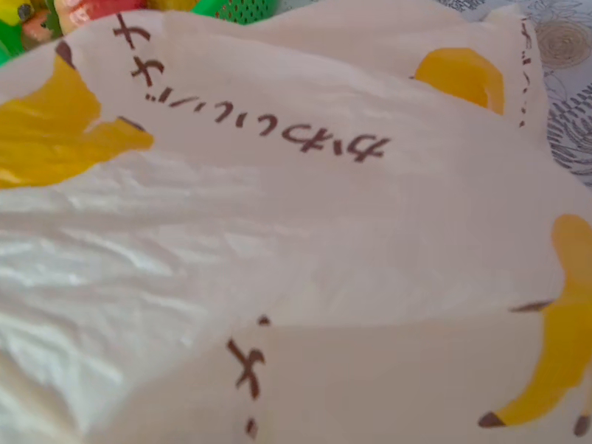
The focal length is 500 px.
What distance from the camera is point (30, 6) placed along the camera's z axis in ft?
1.34

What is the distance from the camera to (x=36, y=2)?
42.1cm

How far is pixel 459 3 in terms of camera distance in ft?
1.34

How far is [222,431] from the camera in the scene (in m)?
0.09

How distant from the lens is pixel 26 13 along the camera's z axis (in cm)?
40.4
